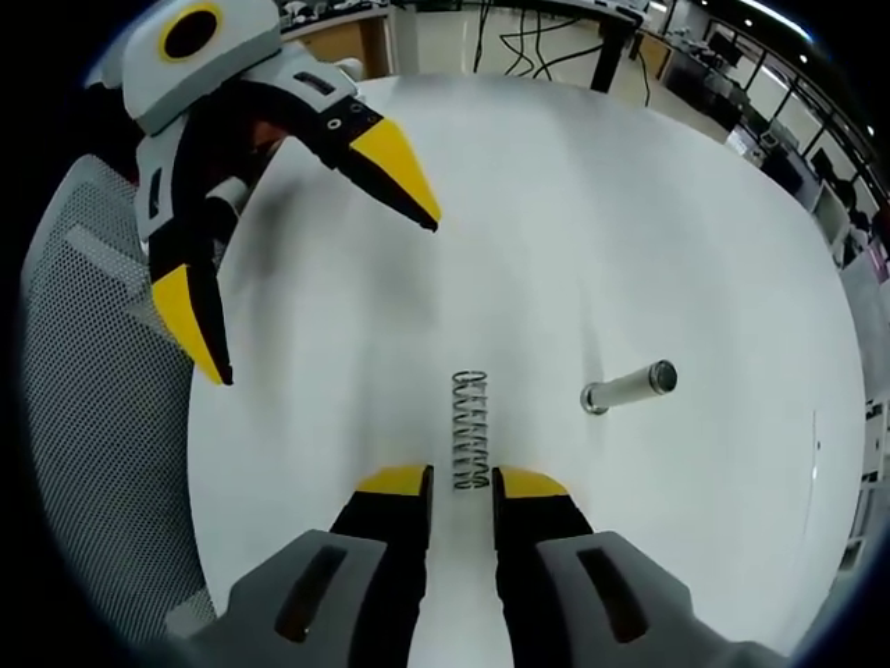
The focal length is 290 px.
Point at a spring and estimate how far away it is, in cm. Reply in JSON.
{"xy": [472, 425], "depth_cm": 13.1}
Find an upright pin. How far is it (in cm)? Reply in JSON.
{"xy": [629, 386], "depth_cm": 9.6}
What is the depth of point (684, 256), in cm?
16.7
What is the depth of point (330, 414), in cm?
13.2
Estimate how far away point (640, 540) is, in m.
0.108
